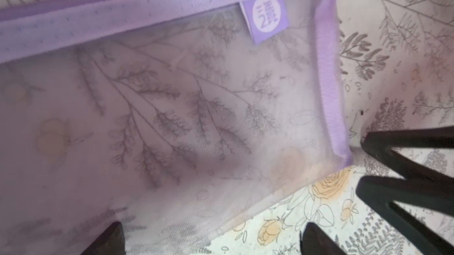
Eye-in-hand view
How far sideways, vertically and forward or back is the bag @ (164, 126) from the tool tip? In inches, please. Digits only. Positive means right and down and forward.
(-0.9, -1.5, 0.8)
